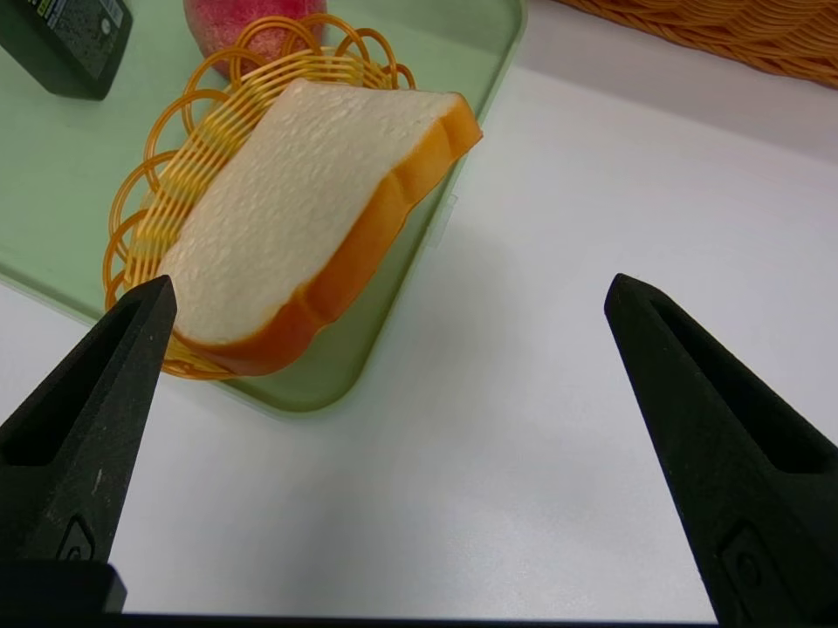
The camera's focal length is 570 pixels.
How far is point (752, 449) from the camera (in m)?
0.072
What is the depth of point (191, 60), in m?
0.330
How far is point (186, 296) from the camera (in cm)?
23.3
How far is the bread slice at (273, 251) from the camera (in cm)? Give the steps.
Physical span ≈ 12.9 cm
Edge pixels: (196, 351), (400, 90)
Span in the image = √((400 − 196)² + (351 − 90)²) = 331 px
Depth = focal length × physical span ÷ span in the image = 570 × 12.9 ÷ 331 = 22.2 cm
